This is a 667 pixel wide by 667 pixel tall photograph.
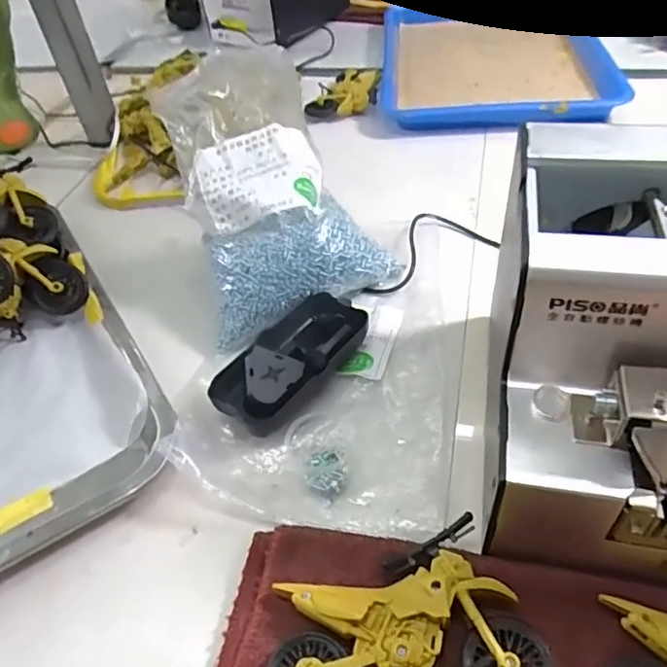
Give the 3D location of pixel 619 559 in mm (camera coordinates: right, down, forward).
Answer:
(129, 102, 257)

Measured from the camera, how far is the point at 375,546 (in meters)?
0.285

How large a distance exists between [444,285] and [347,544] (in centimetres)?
21.5

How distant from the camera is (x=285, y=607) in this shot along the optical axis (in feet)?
0.895

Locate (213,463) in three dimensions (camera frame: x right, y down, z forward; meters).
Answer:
(-0.070, 0.076, 0.334)

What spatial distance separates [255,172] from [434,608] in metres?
0.292

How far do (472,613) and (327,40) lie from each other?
2.424 feet

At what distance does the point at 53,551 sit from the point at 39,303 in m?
0.196

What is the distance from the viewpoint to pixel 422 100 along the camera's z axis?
0.635m

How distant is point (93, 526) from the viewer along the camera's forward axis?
12.27 inches

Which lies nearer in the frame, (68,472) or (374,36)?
(68,472)

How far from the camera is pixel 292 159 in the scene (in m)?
0.397

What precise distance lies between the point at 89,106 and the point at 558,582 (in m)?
0.608

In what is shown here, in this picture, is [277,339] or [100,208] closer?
[277,339]

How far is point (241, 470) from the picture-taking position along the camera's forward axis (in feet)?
1.085

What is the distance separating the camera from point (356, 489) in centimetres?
31.7

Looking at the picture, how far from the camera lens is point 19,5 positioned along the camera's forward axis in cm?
61.2

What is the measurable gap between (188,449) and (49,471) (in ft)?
0.296

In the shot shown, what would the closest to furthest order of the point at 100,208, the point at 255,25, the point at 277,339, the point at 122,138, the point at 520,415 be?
the point at 520,415
the point at 277,339
the point at 100,208
the point at 122,138
the point at 255,25

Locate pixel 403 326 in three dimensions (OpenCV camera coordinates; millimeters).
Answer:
(50, -5, 402)

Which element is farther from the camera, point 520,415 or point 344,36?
point 344,36

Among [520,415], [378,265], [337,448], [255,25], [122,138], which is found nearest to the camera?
[520,415]

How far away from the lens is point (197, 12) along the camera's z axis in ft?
2.812
